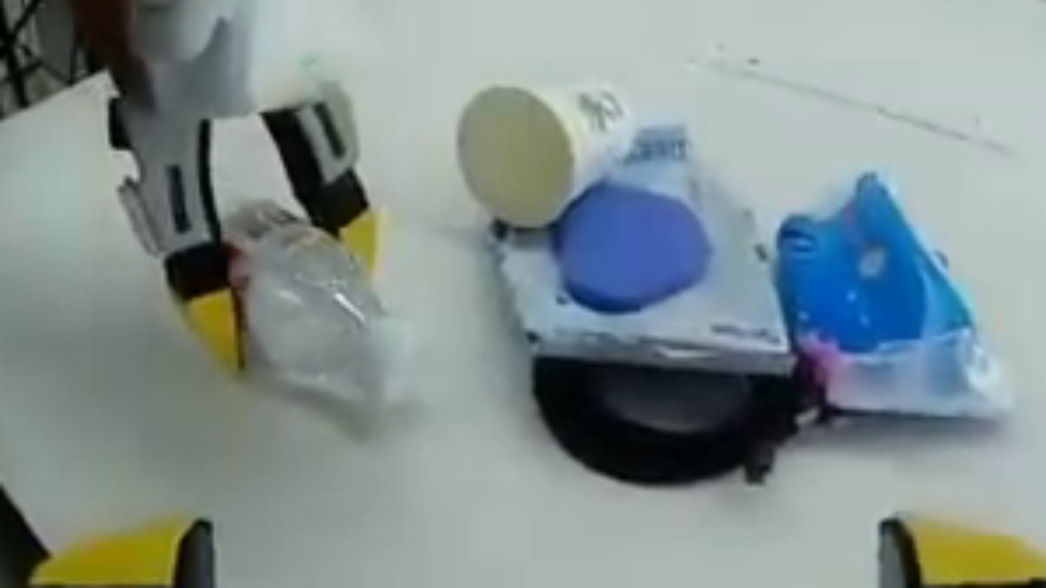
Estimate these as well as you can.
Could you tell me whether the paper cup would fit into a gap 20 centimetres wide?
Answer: Yes.
